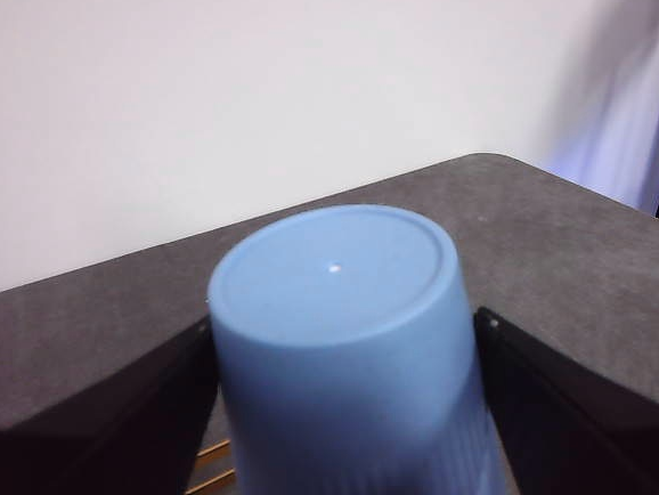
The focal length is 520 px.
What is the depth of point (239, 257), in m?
0.116
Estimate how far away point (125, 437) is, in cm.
8.4
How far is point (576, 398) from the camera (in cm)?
8.6
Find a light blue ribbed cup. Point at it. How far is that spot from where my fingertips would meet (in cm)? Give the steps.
Where the fingertips would meet: pixel (348, 326), depth ~ 13.3 cm
Light blue ribbed cup: pixel (342, 321), depth ~ 9.5 cm
Forward = object depth - fingertip depth = 9.5 - 13.3 = -3.8 cm
Right of the fingertips ~ -0.1 cm
Down from the fingertips ~ -0.9 cm
Total distance = sqrt(forward**2 + right**2 + down**2) = sqrt((-3.8)**2 + (-0.1)**2 + (-0.9)**2) = 3.9 cm
